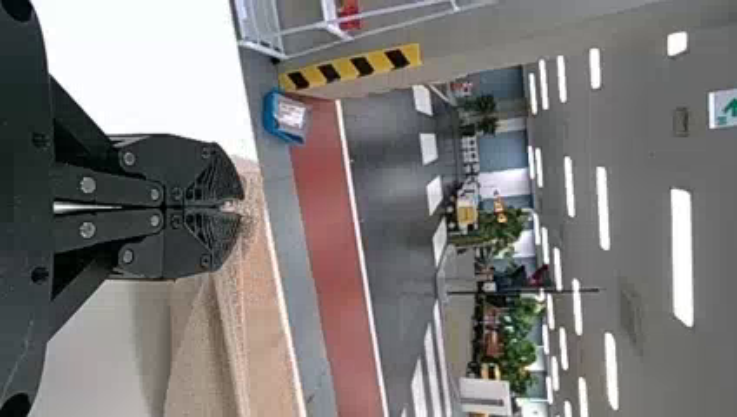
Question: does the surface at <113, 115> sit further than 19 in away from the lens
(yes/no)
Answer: No.

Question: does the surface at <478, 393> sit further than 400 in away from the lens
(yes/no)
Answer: No.

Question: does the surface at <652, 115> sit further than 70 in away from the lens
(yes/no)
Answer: Yes.

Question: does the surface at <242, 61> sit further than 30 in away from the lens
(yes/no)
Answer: Yes.

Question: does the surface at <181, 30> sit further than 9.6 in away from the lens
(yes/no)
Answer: Yes.

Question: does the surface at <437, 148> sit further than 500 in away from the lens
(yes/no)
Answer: No.

